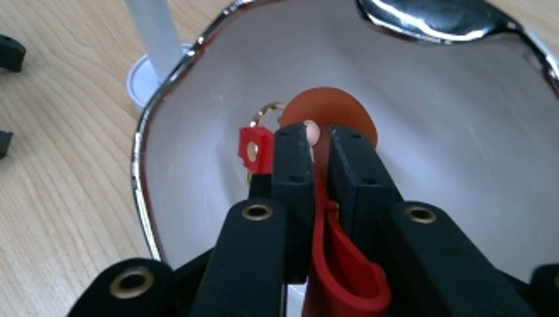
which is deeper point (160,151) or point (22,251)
point (22,251)
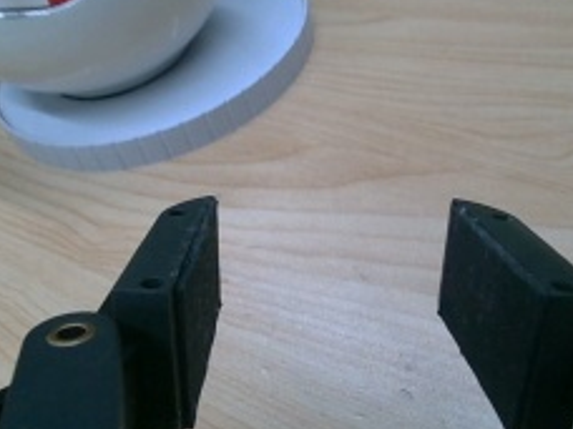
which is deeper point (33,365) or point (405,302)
point (405,302)
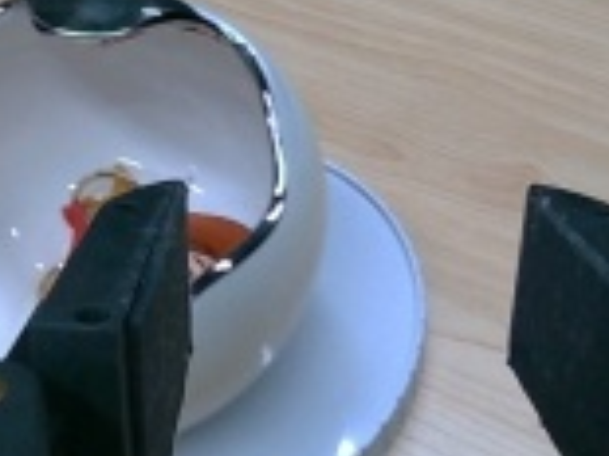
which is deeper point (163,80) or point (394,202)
point (394,202)
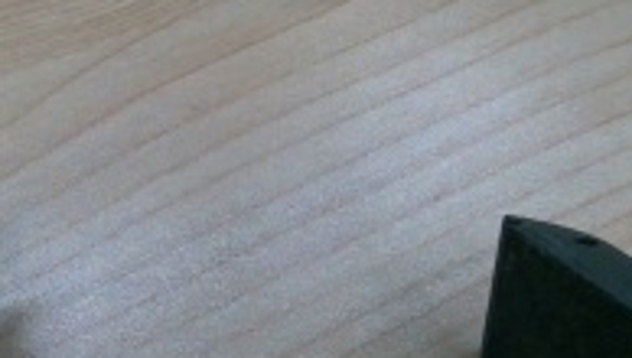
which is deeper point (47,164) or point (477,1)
point (477,1)
